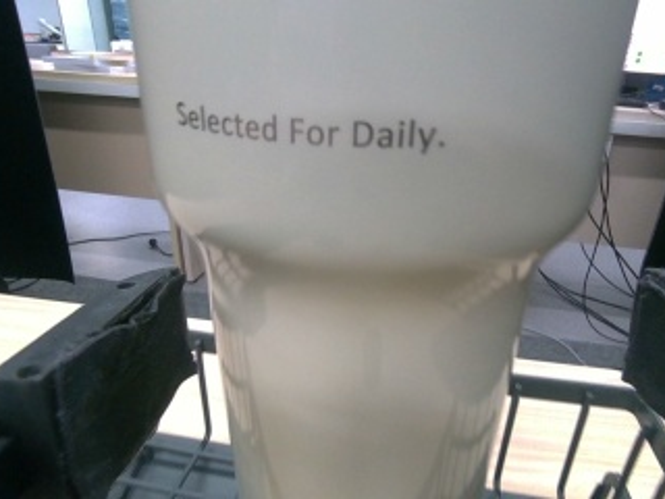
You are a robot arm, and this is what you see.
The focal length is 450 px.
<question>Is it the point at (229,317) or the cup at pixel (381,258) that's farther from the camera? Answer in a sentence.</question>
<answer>Comparing how far the point at (229,317) and the cup at pixel (381,258) are from the camera, the farther is the point at (229,317).</answer>
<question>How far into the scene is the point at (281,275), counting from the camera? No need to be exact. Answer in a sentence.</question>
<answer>Looking through the camera, the point at (281,275) is about 8 cm away.</answer>
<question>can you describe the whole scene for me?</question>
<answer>a pale, off-white tumbler with dark printed text fills the middle of the view, with dark gripper fingers on either side. a black wire rack sits around its lower part on a light wood-look surface. behind it there are desks and some loose black cables, so it looks like an office or lab.</answer>
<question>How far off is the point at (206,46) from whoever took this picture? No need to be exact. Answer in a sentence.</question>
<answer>The picture puts the point at (206,46) at a depth of 7 cm.</answer>
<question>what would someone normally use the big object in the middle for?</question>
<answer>it looks like a tumbler or cup, which is normally used for holding drinks.</answer>
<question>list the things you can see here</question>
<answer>pale tumbler, dark gripper fingers, black wire rack, desks, cables</answer>
